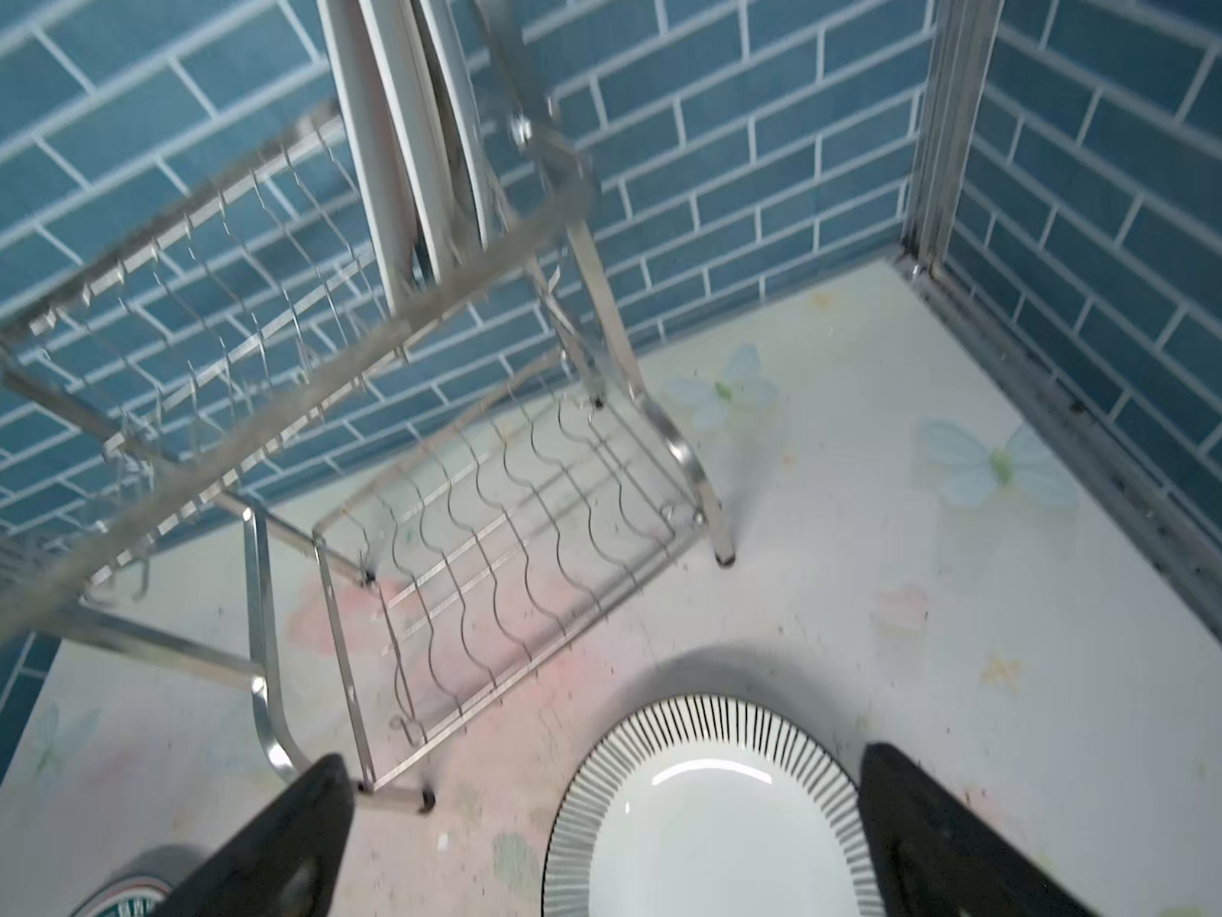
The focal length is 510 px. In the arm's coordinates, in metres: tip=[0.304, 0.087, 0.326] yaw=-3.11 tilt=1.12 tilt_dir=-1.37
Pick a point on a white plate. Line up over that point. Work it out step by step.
White plate: pixel (706, 819)
Going straight down, the gripper lands at: (749, 843)
Gap right in the image ≈ -0.026 m
Gap up in the image ≈ 0.013 m
Image right, in the arm's axes = (cos(yaw), sin(yaw)) = (cos(-3.11), sin(-3.11)) = (-1.000, -0.032)
Image up, in the arm's axes = (-sin(yaw), cos(yaw)) = (0.032, -1.000)
Move = gap right · image right + gap up · image up = -0.026 · (-1.000, -0.032) + 0.013 · (0.032, -1.000) = (0.026, -0.012) m
New position = tip + move = (0.304, 0.087) + (0.026, -0.012) = (0.330, 0.075) m
Length of the move = √(0.026² + (-0.012)²) = 0.029 m
Lined up to begin with (within 0.02 m)? 0.029 ≥ 0.02, so no
